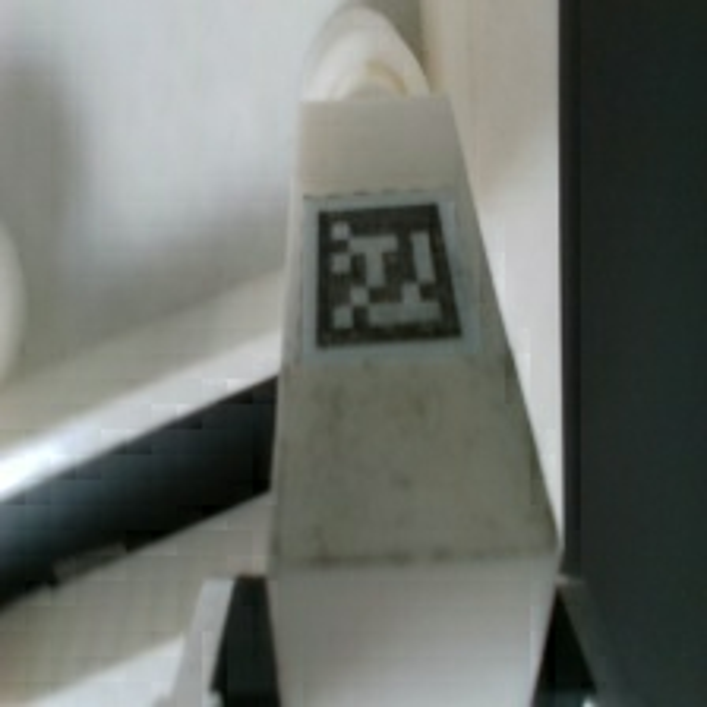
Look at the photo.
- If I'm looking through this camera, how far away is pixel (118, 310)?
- about 0.147 m
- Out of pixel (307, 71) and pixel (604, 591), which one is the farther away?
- pixel (604, 591)
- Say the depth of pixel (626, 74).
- about 0.149 m
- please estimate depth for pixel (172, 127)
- about 0.135 m
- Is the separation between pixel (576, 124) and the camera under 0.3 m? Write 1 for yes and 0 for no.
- 1
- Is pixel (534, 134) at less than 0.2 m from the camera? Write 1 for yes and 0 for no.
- 1
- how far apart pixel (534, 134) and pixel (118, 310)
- about 0.119 m
